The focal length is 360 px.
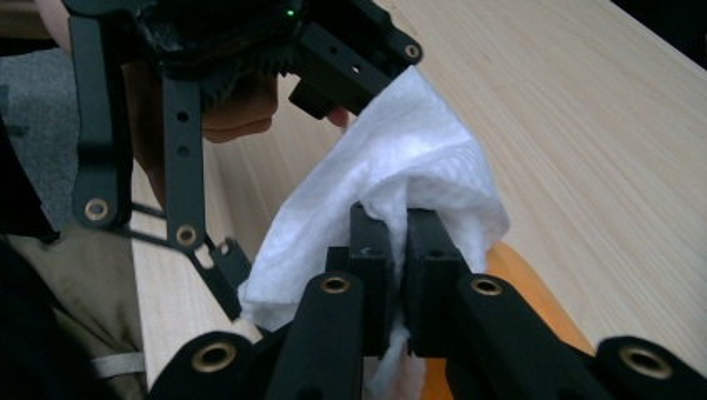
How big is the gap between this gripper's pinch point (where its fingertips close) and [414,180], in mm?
32

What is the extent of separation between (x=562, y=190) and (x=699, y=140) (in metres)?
0.176

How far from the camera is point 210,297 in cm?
20.7

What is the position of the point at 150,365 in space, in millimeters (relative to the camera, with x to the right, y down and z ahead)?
(-103, 85, 184)

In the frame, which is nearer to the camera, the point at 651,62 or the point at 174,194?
the point at 174,194

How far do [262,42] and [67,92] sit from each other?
1.427m

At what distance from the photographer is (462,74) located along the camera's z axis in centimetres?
35.4

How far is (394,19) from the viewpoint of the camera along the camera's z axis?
0.394 meters

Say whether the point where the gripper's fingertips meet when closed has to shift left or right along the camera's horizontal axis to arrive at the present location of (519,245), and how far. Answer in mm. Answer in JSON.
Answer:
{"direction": "right", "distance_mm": 107}

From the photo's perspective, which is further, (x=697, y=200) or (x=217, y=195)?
(x=697, y=200)

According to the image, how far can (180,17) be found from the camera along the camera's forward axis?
11.0cm

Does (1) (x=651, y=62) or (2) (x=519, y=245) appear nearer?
(2) (x=519, y=245)

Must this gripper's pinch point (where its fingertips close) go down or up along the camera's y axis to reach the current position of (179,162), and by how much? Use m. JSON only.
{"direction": "up", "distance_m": 0.018}

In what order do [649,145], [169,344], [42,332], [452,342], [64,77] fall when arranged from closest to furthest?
[452,342]
[169,344]
[42,332]
[649,145]
[64,77]

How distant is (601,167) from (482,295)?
30.7 centimetres

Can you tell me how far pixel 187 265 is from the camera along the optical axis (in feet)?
0.707

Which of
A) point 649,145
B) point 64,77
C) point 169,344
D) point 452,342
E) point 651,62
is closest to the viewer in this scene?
point 452,342

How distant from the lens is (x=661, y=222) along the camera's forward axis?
278 millimetres

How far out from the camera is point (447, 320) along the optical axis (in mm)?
72

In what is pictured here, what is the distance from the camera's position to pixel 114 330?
0.893 feet

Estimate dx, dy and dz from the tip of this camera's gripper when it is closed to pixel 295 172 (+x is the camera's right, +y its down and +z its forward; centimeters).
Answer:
(-5.0, -2.6, 15.2)

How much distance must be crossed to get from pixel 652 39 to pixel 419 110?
1.701ft

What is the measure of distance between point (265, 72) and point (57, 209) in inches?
44.09

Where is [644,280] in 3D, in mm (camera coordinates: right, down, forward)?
(200, 56, 247)

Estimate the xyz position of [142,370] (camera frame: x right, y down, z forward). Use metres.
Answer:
(-0.146, 0.119, 0.250)

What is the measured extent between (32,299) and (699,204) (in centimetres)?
50.8

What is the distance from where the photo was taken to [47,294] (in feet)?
0.887
